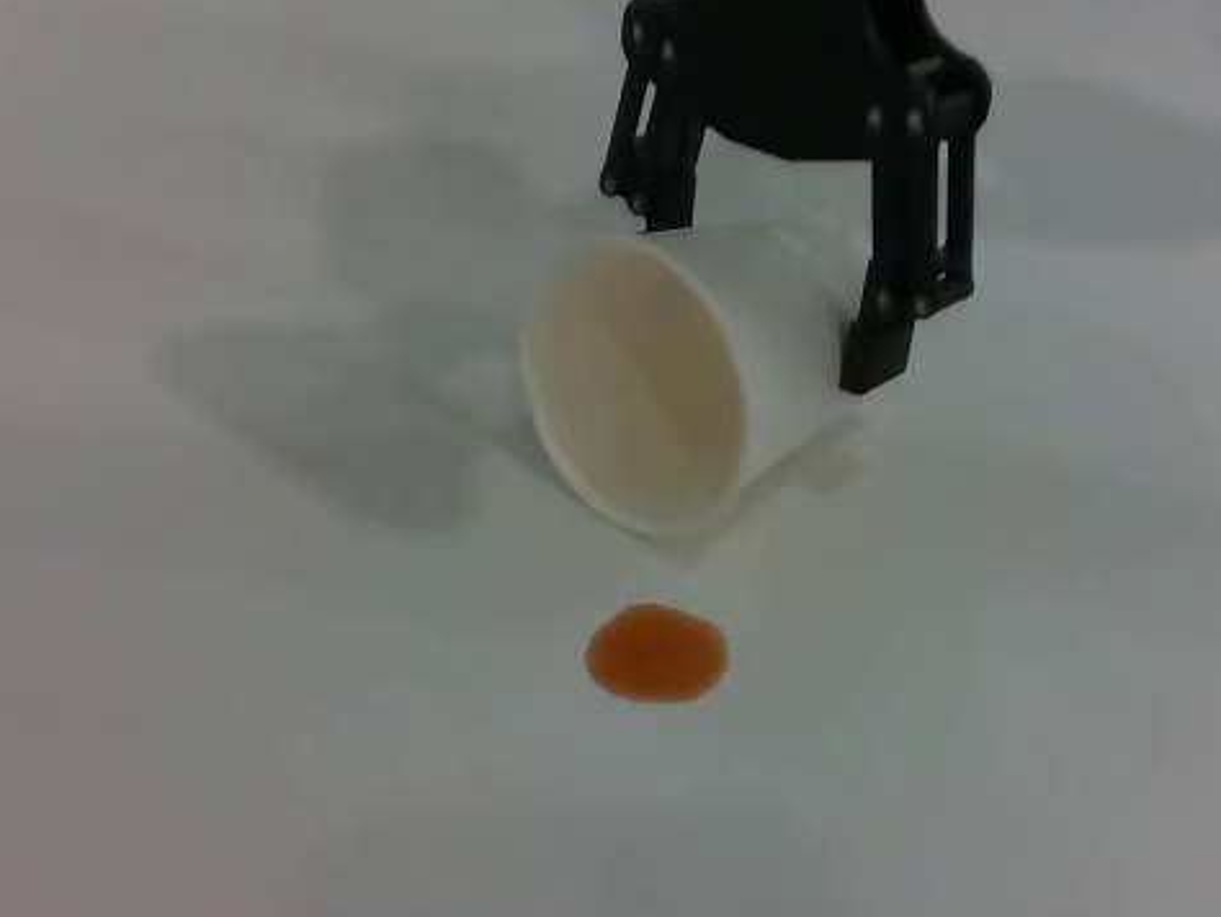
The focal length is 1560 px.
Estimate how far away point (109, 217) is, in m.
0.475
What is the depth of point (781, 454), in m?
0.375
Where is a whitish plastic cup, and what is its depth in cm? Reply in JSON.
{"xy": [671, 385], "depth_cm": 38.3}
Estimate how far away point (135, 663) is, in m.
0.336
